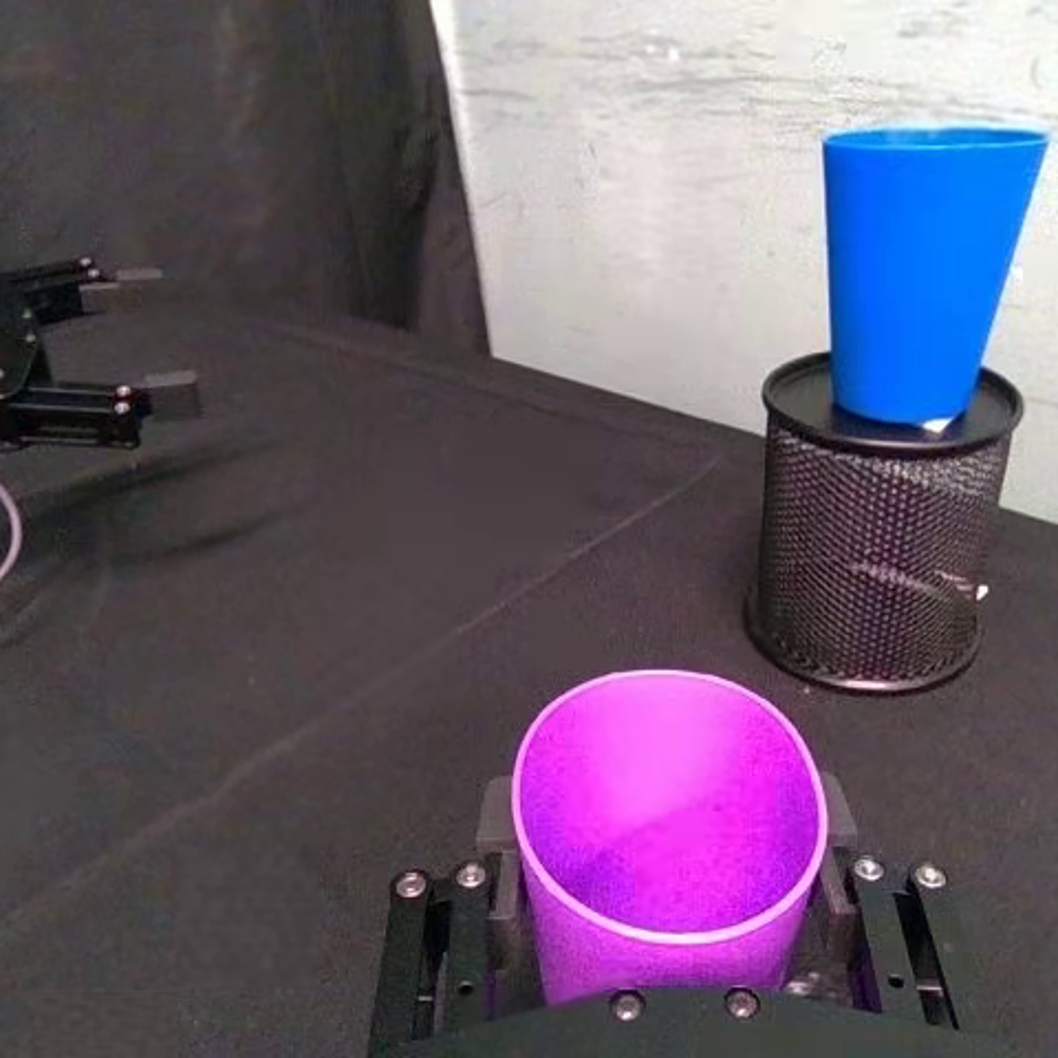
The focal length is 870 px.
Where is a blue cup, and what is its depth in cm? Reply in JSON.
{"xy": [924, 203], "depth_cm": 23.7}
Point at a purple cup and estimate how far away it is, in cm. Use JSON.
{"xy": [671, 816], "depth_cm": 17.2}
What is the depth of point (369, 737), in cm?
29.9
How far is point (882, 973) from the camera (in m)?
0.13
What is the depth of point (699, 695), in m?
0.16
